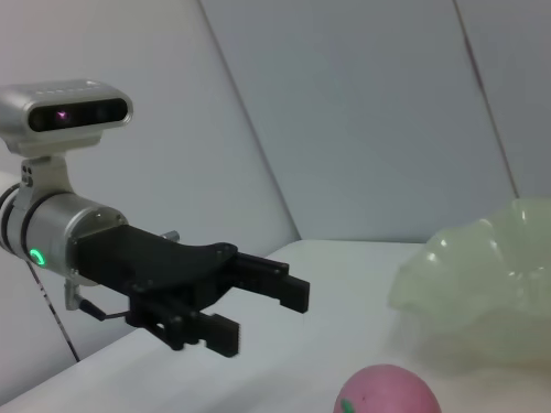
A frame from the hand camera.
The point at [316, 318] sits 26 in from the camera.
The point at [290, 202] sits 40 in from the camera.
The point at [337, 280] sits 30 in from the camera.
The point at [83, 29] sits 34 in from the camera.
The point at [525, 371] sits 17 in from the camera.
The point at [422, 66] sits 26 in from the camera.
